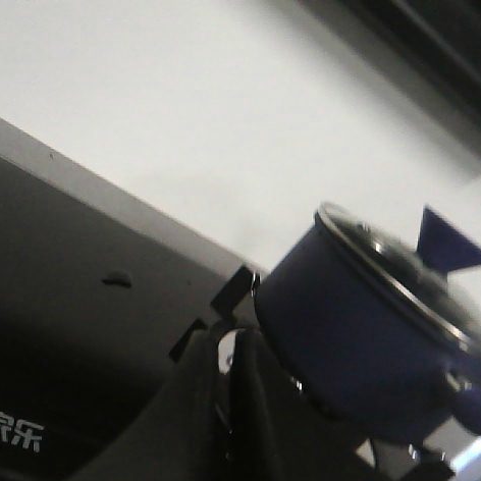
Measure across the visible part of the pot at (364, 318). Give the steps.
Physical span ≈ 12.3 cm
Edge pixels: (397, 443), (415, 251)
Span in the image = √((415 − 397)² + (443 − 251)²) = 193 px
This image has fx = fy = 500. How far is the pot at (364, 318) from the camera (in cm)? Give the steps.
Distance from the camera = focal length × physical span ÷ span in the image = 500 × 12.3 ÷ 193 = 31.9 cm
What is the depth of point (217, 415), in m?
0.090
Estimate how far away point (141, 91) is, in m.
0.533
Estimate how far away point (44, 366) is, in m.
0.294
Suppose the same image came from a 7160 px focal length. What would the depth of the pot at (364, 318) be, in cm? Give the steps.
Distance from the camera = focal length × physical span ÷ span in the image = 7160 × 12.3 ÷ 193 = 456.3 cm
